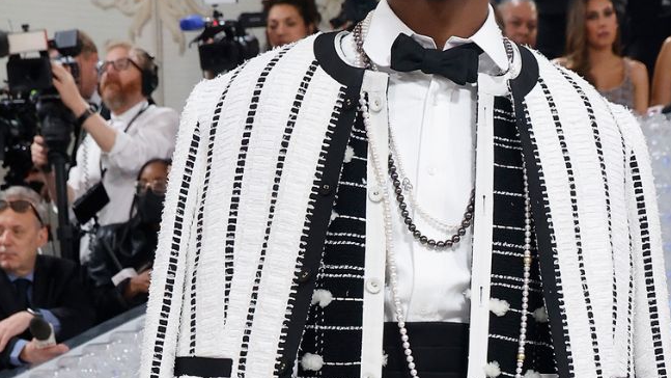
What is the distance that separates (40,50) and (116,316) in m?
1.17

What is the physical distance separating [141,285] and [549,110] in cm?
333

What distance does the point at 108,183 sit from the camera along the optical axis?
18.8 feet

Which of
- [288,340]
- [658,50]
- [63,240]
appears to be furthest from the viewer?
[658,50]

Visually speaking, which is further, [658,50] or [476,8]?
[658,50]

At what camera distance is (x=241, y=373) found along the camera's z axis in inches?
69.7

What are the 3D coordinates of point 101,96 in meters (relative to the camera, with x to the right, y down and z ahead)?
(-0.88, -0.35, 6.12)

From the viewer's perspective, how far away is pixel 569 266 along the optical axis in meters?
1.84

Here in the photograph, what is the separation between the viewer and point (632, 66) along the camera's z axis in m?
5.73

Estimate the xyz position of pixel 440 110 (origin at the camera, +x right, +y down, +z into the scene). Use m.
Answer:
(0.12, -0.09, 1.91)

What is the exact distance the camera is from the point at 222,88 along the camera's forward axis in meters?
1.94

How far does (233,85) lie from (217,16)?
4.30m

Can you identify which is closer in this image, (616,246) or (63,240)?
(616,246)

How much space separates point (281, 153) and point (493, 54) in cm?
28

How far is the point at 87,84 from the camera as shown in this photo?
6.39 metres

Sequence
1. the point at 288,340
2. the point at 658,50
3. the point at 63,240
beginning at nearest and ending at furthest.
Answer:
the point at 288,340, the point at 63,240, the point at 658,50

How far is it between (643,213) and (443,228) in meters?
0.28

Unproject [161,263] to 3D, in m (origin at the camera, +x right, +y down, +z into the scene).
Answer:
(-0.20, 0.08, 1.87)

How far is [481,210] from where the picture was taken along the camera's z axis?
72.1 inches

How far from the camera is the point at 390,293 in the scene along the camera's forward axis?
182 centimetres

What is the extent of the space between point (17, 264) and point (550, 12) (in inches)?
90.4

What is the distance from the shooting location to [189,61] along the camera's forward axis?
24.7ft

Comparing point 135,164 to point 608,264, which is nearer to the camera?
point 608,264
